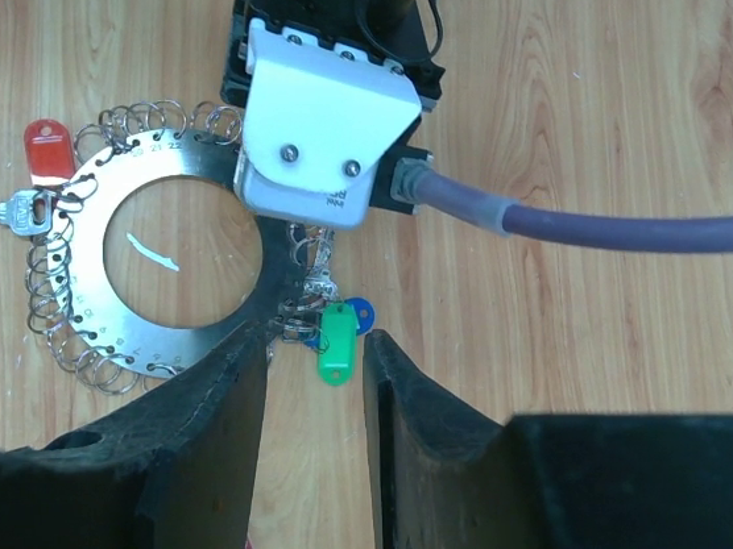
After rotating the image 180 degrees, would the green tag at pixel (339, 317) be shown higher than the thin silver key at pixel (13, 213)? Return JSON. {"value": "yes"}
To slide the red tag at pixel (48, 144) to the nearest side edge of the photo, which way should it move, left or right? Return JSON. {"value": "left"}
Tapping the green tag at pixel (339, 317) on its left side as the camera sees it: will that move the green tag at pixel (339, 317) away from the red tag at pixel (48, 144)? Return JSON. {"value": "yes"}
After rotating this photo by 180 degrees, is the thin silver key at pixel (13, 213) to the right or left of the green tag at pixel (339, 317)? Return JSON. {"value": "right"}
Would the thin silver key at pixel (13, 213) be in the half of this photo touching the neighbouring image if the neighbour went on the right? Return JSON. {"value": "no"}
